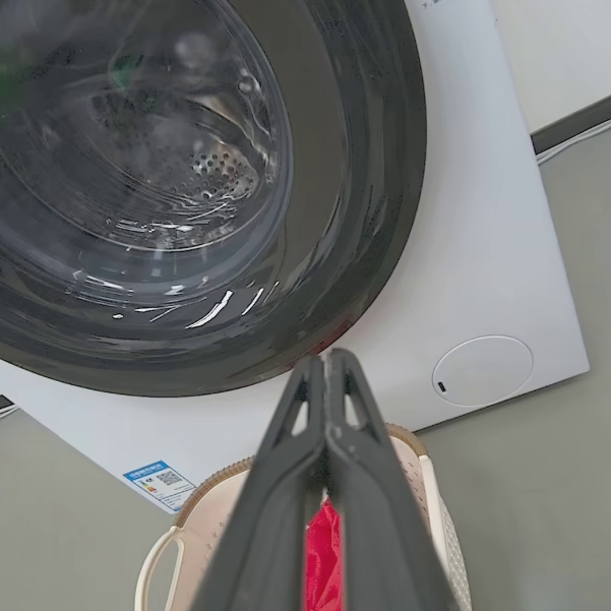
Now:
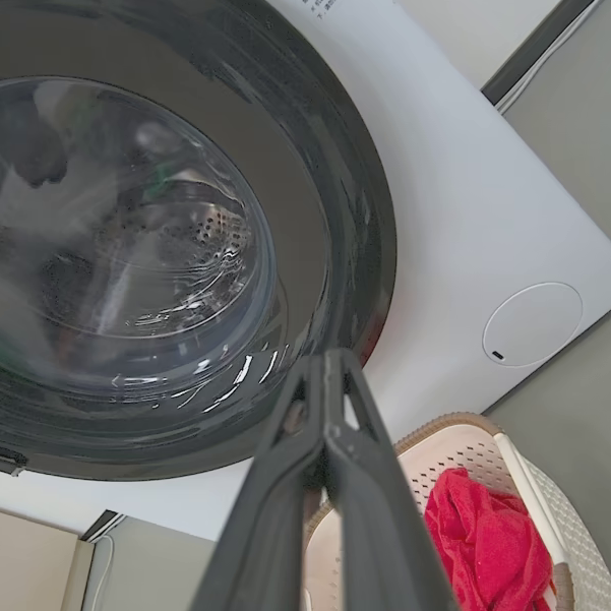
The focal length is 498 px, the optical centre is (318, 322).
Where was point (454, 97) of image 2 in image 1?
[507, 137]
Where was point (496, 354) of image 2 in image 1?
[441, 385]
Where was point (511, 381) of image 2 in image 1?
[445, 415]
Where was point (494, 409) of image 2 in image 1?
[422, 433]
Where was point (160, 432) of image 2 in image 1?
[97, 339]
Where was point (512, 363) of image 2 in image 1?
[452, 399]
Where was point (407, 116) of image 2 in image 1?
[460, 134]
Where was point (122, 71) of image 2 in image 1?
out of view
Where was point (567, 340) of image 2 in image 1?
[505, 396]
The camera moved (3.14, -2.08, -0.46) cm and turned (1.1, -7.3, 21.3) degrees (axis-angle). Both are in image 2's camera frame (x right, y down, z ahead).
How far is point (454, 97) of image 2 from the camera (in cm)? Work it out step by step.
Same point in image 1: (507, 137)
Lens distortion: small
Without the rotation = (507, 137) rotated by (-1.1, 7.3, -21.3) degrees = (496, 69)
Shift in x = 496 - 454 = 42 px
Pixels from centre = 496 - 318 = 178 px
Depth = (focal length * move right - pixels from centre * move ahead) / shift = (498 * 3.14 - 178 * (-0.46)) / 42 = (1563.72 - (-81.88)) / 42 = 1645.6 / 42 = 39.2 cm
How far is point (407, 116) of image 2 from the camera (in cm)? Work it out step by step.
Same point in image 1: (460, 134)
Lens distortion: small
Without the rotation = (460, 134) rotated by (-1.1, 7.3, -21.3) degrees = (448, 87)
Shift in x = 448 - 407 = 41 px
Pixels from centre = 448 - 318 = 130 px
Depth = (focal length * move right - pixels from centre * move ahead) / shift = (498 * 3.14 - 130 * (-0.46)) / 41 = (1563.72 - (-59.8)) / 41 = 1623.52 / 41 = 39.6 cm
